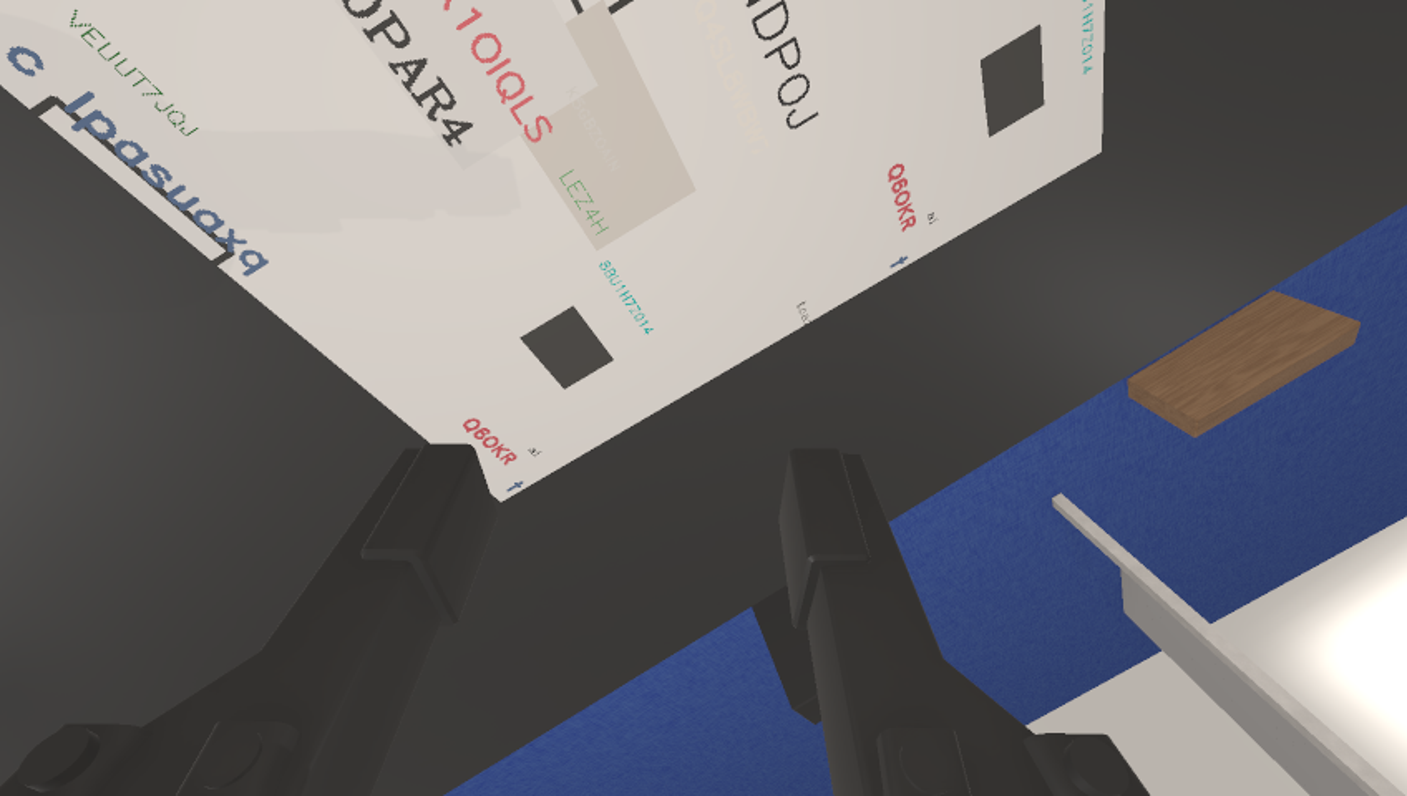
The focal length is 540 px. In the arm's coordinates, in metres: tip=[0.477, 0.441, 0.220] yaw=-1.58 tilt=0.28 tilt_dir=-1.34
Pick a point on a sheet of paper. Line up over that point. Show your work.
Sheet of paper: pixel (561, 174)
Spot straight below the gripper: (573, 234)
Error right in the picture ~ -0.001 m
Error up in the picture ~ 0.020 m
Picture right, in the arm's axes = (cos(yaw), sin(yaw)) = (cos(-1.58), sin(-1.58)) = (-0.009, -1.000)
Picture up, in the arm's axes = (-sin(yaw), cos(yaw)) = (1.000, -0.009)
Move = error right * picture right + error up * picture up = -0.001 * (-0.009, -1.000) + 0.020 * (1.000, -0.009) = (0.020, 0.001) m
New position = tip + move = (0.477, 0.441) + (0.020, 0.001) = (0.497, 0.442) m
Length of the move = sqrt(0.020**2 + 0.001**2) = 0.02002 m
Lined up before the move (within 0.02 m)? 0.02002 >= 0.02, so no
